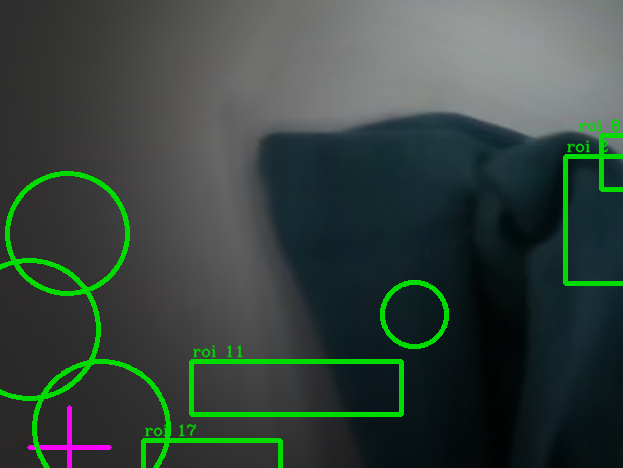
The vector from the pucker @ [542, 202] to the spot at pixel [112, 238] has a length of 3 in.
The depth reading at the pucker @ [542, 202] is 8 in.
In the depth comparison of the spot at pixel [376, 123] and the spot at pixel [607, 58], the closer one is the spot at pixel [376, 123].
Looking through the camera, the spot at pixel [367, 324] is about 8 in away.
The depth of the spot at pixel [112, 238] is 7 in.
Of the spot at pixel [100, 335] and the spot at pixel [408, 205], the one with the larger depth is the spot at pixel [408, 205].
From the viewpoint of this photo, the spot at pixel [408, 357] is 8 in away.
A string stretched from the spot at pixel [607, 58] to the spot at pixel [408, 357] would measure 4 in.
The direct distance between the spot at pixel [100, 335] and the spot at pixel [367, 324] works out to 2 in.
